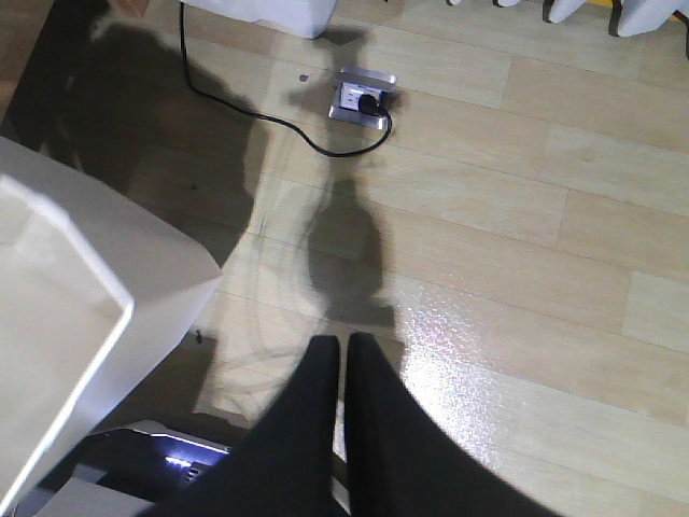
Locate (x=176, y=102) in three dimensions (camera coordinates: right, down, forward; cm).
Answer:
(-36.3, -30.5, 114.6)

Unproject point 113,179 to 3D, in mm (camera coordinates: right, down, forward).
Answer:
(-473, -134, 1092)

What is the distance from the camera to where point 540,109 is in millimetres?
1115

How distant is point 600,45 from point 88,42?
1.108 m

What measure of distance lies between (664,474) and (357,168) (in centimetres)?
78.4

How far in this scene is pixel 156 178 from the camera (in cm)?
109.4

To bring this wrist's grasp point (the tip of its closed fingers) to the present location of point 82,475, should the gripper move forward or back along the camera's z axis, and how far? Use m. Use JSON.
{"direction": "forward", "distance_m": 0.727}

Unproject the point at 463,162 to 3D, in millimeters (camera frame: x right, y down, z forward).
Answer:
(241, -170, 1095)

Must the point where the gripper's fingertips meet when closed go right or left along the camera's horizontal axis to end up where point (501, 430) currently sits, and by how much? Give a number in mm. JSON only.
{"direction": "right", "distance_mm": 279}

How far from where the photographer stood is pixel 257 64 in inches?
45.59

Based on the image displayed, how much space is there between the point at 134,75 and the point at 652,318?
1.156m

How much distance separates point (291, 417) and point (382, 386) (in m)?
0.018

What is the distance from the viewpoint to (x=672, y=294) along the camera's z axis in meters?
1.011

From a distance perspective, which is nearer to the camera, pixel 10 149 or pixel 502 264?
pixel 10 149

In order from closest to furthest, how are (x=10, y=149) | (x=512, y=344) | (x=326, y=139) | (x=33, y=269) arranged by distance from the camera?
(x=10, y=149), (x=33, y=269), (x=512, y=344), (x=326, y=139)

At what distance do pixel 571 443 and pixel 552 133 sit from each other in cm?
60.0

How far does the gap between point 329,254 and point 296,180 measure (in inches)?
6.78

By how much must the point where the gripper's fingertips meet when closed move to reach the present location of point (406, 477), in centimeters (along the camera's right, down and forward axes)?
(0.7, -0.1, -5.3)

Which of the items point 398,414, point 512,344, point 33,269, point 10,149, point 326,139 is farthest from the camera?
point 326,139

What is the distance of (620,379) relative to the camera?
980 mm

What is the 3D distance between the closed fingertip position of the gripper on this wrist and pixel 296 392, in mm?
30

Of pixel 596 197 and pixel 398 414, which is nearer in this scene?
pixel 398 414

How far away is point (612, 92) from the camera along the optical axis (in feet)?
3.666

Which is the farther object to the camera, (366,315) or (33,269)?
(366,315)

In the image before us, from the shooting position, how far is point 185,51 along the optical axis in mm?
1173

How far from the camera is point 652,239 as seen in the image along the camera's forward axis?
1.044 m

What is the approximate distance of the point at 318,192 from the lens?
1089mm
